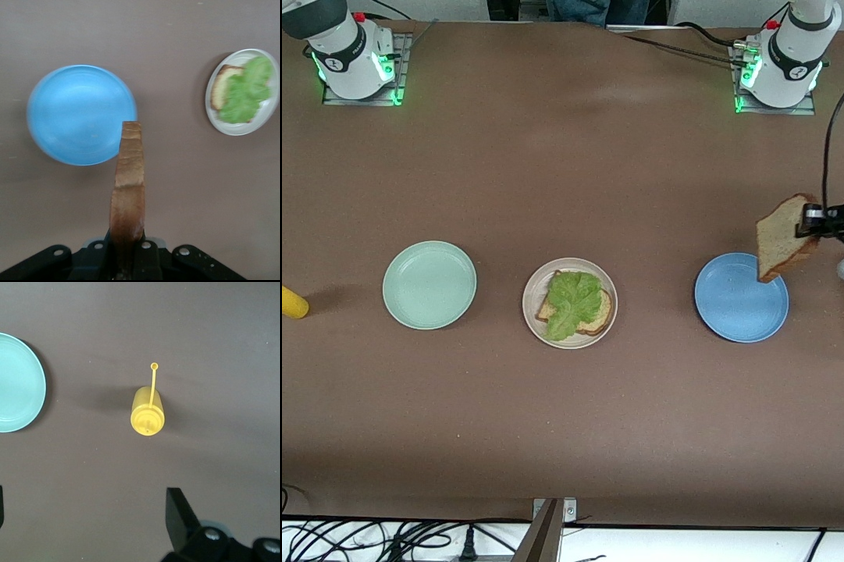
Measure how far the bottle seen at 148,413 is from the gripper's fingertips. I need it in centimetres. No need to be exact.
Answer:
23 centimetres.
